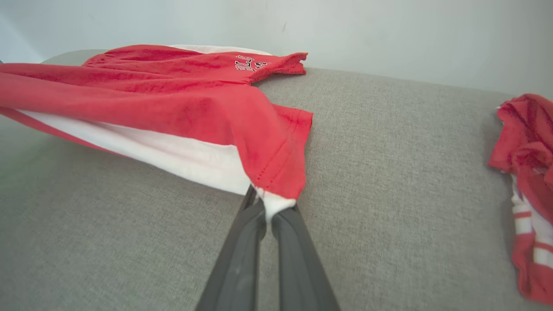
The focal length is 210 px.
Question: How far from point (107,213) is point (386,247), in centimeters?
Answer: 22.0 centimeters.

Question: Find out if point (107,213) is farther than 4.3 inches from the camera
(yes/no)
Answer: Yes.

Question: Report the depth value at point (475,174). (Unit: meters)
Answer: 0.167 meters.

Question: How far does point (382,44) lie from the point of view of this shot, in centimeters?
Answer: 37.0 centimeters.

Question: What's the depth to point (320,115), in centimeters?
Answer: 22.8 centimeters.

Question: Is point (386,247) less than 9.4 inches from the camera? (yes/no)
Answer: Yes.

